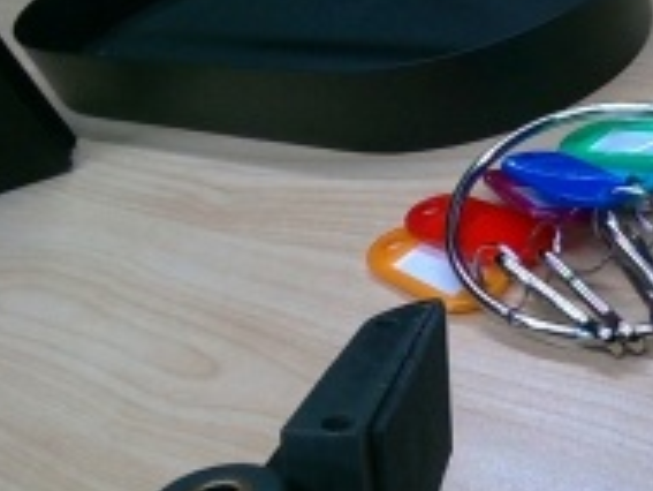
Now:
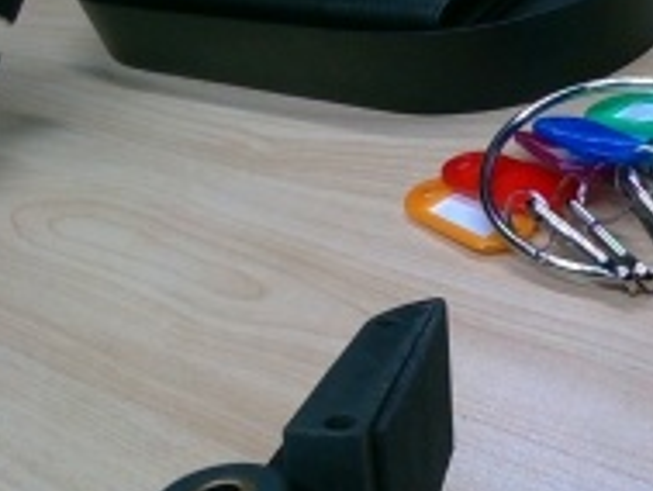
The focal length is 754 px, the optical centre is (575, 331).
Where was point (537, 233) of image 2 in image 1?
[510, 288]
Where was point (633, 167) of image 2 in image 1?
[612, 210]
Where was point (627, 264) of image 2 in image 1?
[609, 324]
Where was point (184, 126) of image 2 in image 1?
[137, 178]
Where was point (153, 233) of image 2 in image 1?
[101, 304]
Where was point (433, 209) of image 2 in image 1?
[397, 263]
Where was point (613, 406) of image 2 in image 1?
out of view
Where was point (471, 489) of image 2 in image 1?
out of view
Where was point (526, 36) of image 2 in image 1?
[492, 64]
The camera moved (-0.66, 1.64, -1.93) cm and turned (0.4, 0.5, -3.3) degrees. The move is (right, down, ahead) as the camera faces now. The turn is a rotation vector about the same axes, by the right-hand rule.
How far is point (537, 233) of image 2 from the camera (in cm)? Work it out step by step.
In image 1: (510, 288)
Lens distortion: small
Without the rotation = (510, 288) rotated by (-0.4, -0.5, 3.3) degrees = (506, 289)
Shift in y = 289 − 233 = 56 px
Pixels from centre = 289 − 331 = -42 px
Depth = (focal length × move down − pixels from centre × move ahead) ÷ shift = (754 × 1.64 − (-42) × (-1.93)) ÷ 56 = (1236.56 − 81.06) ÷ 56 = 1155.5 ÷ 56 = 20.6 cm
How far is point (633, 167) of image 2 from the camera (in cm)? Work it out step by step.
In image 1: (612, 210)
Lens distortion: small
Without the rotation = (612, 210) rotated by (-0.4, -0.5, 3.3) degrees = (612, 218)
Shift in y = 218 − 167 = 51 px
Pixels from centre = 218 − 331 = -113 px
Depth = (focal length × move down − pixels from centre × move ahead) ÷ shift = (754 × 1.64 − (-113) × (-1.93)) ÷ 51 = (1236.56 − 218.09) ÷ 51 = 1018.47 ÷ 51 = 20.0 cm
